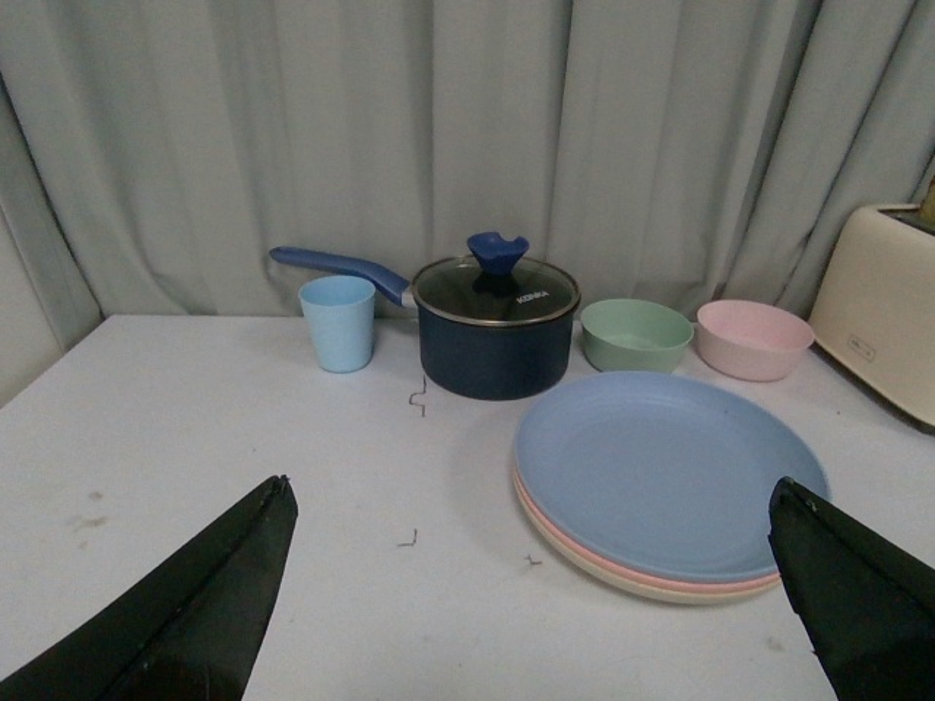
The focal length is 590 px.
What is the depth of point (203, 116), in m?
0.560
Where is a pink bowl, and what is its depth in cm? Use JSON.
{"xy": [780, 335], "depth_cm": 65.5}
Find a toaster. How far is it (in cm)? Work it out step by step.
Pixel: (871, 320)
Endpoints: (872, 206), (872, 389)
Apparent size = 389 - 206 = 183 px
True size ≈ 19.1 cm
Distance from the camera = focal length · true size / apparent size = 590 · 19.1 / 183 = 61.6 cm
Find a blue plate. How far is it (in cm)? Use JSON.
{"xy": [658, 468], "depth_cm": 47.4}
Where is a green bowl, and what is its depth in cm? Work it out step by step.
Pixel: (631, 335)
Endpoints: (583, 334), (691, 336)
Apparent size = √((691 - 583)² + (336 - 334)²) = 108 px
True size ≈ 11.3 cm
Distance from the camera = focal length · true size / apparent size = 590 · 11.3 / 108 = 61.7 cm
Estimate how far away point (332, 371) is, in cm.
60.9
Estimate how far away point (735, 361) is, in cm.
61.3
